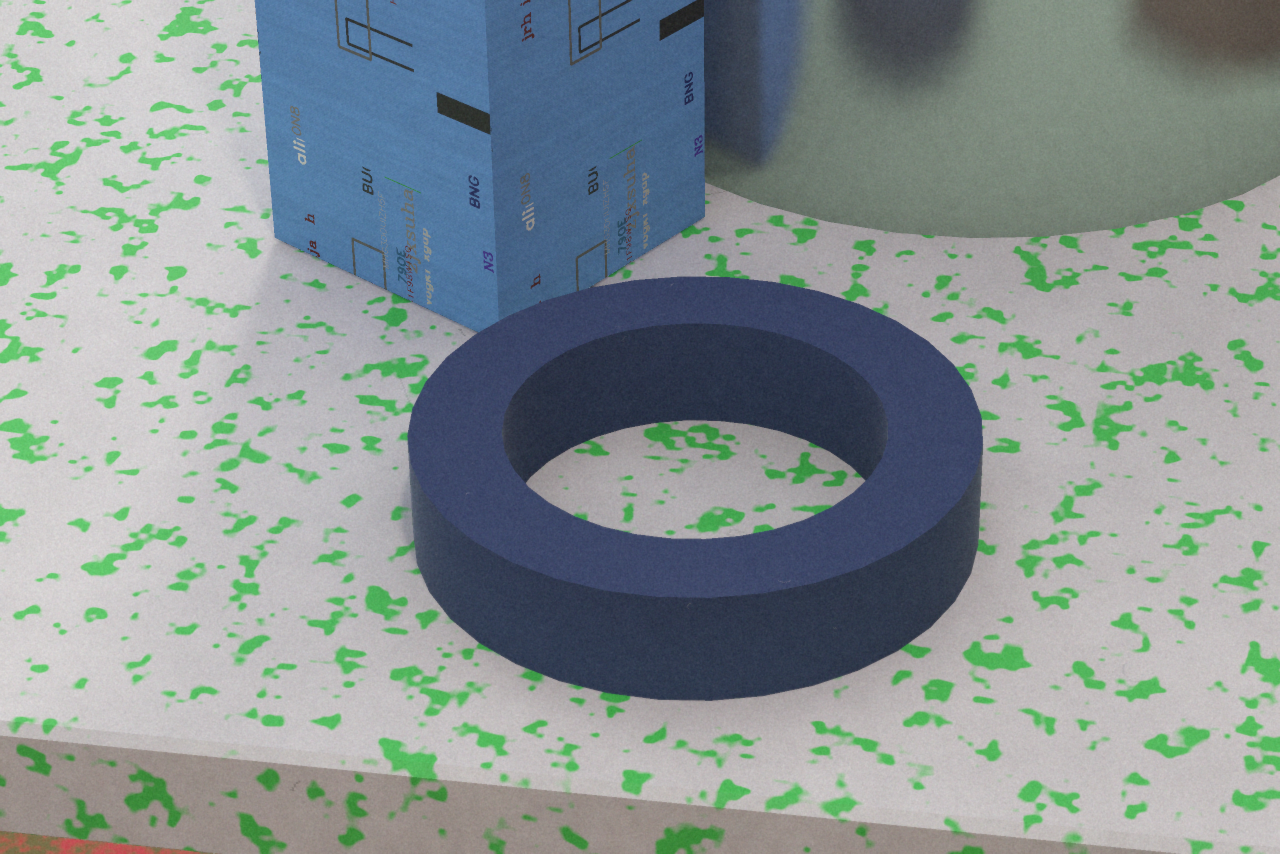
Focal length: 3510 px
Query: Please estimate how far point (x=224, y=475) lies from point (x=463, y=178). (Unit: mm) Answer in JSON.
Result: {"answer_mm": 82}
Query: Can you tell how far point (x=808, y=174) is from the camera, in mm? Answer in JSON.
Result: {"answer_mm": 798}
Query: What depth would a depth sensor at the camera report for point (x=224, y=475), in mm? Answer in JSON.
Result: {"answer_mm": 721}
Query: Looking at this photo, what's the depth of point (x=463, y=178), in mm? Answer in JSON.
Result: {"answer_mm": 744}
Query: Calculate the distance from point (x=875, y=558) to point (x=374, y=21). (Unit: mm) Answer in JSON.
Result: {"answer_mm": 173}
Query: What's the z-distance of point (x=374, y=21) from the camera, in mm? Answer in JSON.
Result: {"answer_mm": 741}
